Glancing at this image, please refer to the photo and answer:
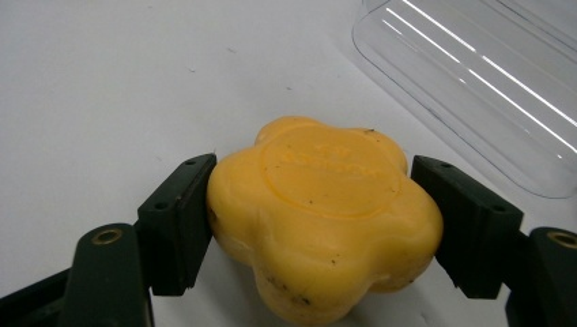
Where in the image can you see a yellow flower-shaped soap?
(324,205)

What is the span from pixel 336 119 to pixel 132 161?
3.53 inches

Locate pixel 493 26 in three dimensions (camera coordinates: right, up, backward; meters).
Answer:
(0.115, 0.077, -0.164)

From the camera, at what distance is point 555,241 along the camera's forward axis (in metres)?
0.062

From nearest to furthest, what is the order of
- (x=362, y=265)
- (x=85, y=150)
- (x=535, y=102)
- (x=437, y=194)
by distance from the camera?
(x=362, y=265)
(x=437, y=194)
(x=85, y=150)
(x=535, y=102)

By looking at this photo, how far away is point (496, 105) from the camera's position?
5.61 inches

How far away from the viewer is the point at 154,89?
136mm

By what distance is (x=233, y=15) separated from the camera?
0.157 metres

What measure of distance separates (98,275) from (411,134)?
126 millimetres

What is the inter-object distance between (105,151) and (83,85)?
3.8 cm

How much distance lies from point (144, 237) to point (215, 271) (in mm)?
46

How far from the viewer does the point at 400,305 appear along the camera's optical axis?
10.5cm

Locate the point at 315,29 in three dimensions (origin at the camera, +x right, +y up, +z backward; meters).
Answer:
(0.015, 0.072, -0.156)

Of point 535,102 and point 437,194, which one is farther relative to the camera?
point 535,102

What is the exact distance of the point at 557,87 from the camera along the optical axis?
0.149m

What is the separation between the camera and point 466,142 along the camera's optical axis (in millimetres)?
133

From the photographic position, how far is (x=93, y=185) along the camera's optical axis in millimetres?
117

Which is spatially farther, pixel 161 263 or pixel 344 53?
pixel 344 53
